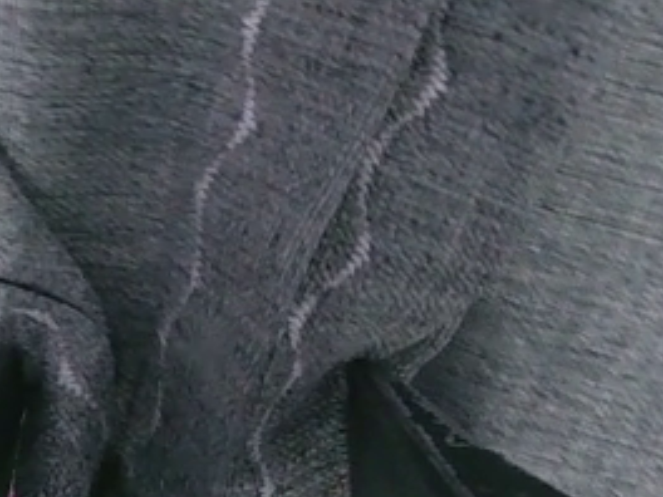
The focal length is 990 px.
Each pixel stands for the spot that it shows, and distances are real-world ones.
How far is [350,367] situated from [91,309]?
3.8cm

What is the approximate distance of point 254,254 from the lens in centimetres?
13.6

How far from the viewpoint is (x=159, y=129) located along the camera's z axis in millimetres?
134

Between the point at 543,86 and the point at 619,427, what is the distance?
54 millimetres

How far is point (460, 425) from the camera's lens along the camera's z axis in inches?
5.99

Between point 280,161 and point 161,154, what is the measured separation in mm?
17

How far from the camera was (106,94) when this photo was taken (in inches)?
5.19

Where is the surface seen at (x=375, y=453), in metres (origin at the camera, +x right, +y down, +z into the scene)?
(0.005, 0.026, 0.125)

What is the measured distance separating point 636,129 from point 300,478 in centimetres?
6.9

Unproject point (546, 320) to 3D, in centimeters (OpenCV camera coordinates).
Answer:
(3.1, 1.0, 14.7)

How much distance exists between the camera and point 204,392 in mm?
141

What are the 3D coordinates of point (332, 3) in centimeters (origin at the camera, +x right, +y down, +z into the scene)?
(0.0, -3.1, 12.6)

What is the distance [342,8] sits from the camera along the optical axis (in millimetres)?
126

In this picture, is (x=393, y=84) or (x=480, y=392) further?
(x=480, y=392)

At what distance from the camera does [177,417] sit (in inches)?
5.62

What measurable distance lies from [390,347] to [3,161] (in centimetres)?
6.1

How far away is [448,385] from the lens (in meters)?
0.150

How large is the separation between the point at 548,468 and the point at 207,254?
0.062 meters

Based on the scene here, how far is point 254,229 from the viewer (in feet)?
0.443
